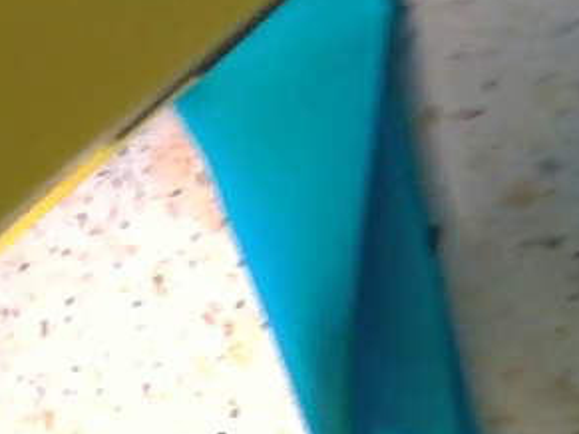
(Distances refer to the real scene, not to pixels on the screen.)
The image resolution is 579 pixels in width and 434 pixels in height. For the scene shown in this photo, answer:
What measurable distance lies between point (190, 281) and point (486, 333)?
2.09 inches

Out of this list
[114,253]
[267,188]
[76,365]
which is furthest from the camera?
[76,365]

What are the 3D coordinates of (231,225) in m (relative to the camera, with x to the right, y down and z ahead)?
(-0.009, 0.001, 0.119)

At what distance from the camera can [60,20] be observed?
40 millimetres

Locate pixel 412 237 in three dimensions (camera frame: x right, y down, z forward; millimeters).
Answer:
(15, 3, 98)

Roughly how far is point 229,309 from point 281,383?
1.4cm

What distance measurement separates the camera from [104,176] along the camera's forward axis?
14.0cm

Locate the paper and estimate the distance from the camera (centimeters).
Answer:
(355, 221), 10.3 centimeters

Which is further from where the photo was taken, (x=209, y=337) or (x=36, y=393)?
(x=36, y=393)

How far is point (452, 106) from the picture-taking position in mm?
91

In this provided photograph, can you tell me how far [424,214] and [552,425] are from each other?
0.028 metres

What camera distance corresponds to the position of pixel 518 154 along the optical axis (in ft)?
0.286

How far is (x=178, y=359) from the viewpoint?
5.44 inches

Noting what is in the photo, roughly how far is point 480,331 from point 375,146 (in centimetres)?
2.6

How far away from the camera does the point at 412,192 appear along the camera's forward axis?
9.7 cm

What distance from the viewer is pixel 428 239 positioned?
0.319 ft

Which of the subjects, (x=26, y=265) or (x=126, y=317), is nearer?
(x=126, y=317)

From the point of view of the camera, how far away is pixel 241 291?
12.3 cm
